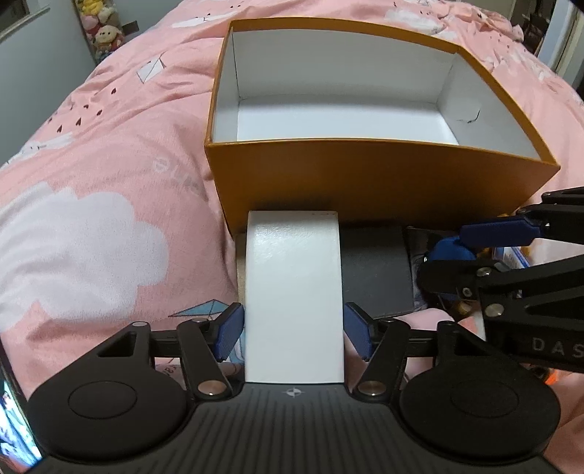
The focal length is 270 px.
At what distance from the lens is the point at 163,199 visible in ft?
0.544

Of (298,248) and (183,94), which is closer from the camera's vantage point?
(298,248)

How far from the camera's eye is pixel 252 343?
0.448 ft

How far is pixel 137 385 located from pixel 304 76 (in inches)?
13.37

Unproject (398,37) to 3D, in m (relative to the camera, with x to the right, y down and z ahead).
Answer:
(0.123, -0.241, 0.232)

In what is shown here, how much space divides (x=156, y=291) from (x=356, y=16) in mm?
637

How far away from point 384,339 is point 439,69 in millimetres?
362

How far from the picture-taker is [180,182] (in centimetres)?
18.4

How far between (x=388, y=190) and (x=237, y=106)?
20.8 cm

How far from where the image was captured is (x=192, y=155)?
0.206 meters

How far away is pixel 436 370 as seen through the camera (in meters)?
0.061

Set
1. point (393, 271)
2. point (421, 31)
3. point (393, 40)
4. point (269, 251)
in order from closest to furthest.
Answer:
point (269, 251), point (393, 271), point (393, 40), point (421, 31)

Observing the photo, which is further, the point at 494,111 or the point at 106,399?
the point at 494,111

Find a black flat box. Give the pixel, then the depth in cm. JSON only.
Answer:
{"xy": [373, 269], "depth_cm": 19.7}

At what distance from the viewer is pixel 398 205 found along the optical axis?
0.183 metres

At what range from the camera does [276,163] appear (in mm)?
135

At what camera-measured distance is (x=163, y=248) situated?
154 millimetres

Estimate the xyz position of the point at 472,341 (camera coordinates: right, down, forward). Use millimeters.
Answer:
(62, 34, 74)

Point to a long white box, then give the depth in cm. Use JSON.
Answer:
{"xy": [294, 291], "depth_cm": 14.6}

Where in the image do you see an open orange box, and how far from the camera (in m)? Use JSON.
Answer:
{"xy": [365, 171], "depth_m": 0.146}
